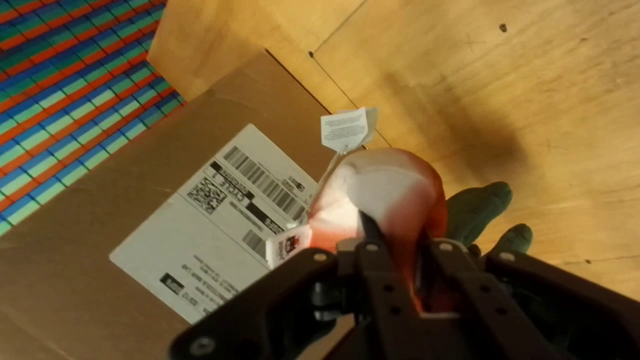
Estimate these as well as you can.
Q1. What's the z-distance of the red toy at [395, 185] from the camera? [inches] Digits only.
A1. 6

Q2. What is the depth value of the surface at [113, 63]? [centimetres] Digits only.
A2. 70

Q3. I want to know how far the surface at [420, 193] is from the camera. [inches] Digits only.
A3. 6

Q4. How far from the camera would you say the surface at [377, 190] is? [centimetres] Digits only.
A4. 15

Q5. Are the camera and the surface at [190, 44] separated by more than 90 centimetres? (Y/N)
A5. N

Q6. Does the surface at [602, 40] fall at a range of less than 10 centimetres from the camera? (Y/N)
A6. N

